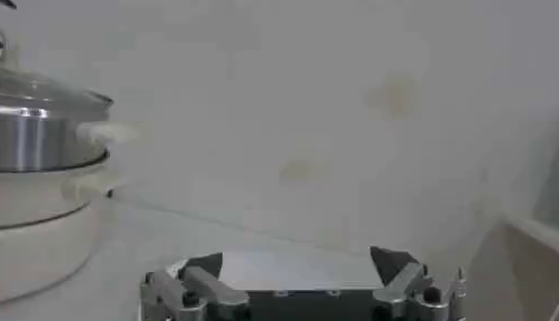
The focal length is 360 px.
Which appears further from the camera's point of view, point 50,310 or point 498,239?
point 498,239

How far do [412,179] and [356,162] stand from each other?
11.3 cm

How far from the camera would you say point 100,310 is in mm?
400

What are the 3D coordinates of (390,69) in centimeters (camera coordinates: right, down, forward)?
(20.4, -16.6, 66.5)

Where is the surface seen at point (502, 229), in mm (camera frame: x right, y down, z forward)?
(432, 133, 688)

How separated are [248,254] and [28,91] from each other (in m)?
0.39

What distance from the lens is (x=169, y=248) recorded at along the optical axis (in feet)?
1.91

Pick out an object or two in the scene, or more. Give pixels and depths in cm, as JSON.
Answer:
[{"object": "steamer", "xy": [8, 184], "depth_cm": 34.8}]

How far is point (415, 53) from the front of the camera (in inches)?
25.93

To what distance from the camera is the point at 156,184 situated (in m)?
0.73

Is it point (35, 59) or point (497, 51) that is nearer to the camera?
point (497, 51)

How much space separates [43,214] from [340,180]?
488 mm

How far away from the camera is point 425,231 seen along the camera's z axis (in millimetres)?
702

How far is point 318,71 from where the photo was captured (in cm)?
67.6

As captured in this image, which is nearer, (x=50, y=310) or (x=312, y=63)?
(x=50, y=310)

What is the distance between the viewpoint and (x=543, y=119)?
2.162 feet

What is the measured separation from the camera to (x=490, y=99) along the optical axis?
0.66m

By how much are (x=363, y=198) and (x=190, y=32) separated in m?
0.46
